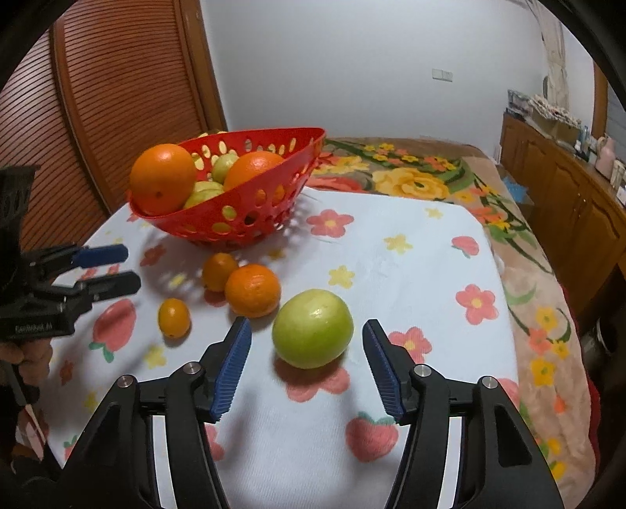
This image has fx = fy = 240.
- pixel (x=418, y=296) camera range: 0.193 m
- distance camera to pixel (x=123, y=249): 0.182 m
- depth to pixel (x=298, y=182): 0.214 m
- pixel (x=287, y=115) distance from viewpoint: 1.880 m
